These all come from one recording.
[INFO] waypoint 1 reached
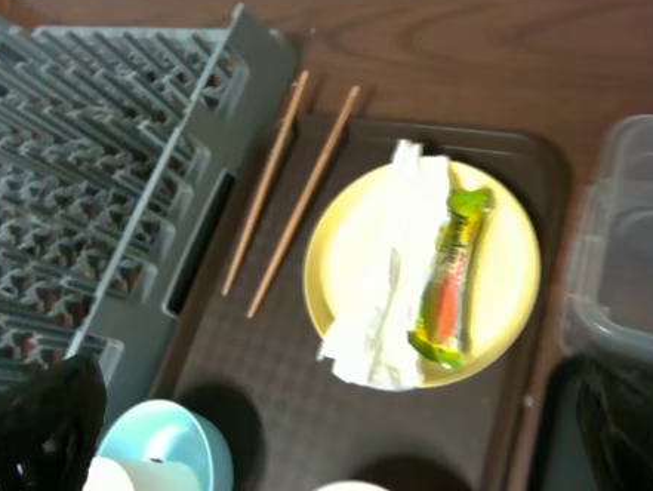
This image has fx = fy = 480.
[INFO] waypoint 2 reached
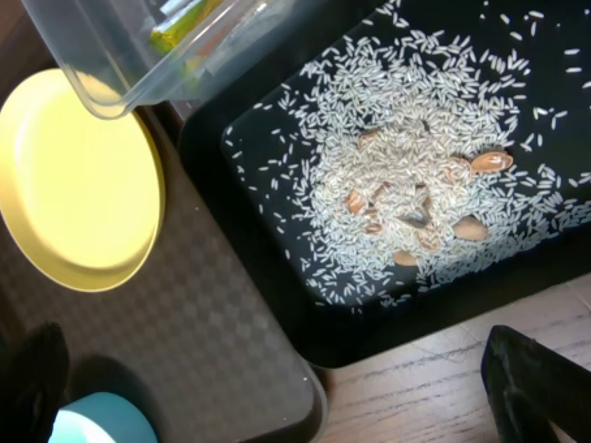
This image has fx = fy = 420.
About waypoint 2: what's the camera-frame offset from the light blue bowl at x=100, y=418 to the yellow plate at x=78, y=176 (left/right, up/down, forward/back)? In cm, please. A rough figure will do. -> 2 centimeters to the left, 21 centimeters up, 0 centimeters forward
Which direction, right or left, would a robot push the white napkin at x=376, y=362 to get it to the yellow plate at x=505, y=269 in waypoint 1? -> right
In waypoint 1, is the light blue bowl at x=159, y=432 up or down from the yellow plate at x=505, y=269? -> down
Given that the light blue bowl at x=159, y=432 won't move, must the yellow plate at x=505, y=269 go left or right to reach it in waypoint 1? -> left
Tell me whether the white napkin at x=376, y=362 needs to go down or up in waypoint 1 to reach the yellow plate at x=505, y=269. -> up
